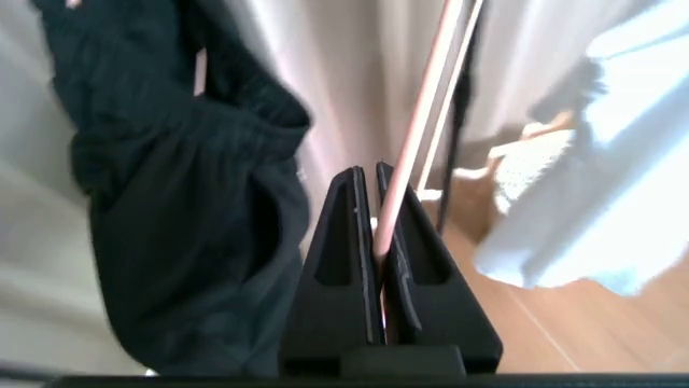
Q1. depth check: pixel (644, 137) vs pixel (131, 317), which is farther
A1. My answer is pixel (644, 137).

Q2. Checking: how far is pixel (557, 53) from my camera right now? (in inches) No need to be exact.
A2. It's 43 inches away.

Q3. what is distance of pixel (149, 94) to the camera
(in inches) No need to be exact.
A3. 9 inches.

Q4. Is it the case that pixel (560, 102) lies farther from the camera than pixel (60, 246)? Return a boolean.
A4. False

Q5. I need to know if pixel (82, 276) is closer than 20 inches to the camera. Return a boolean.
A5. False

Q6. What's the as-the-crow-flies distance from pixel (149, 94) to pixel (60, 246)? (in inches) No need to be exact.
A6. approx 24 inches

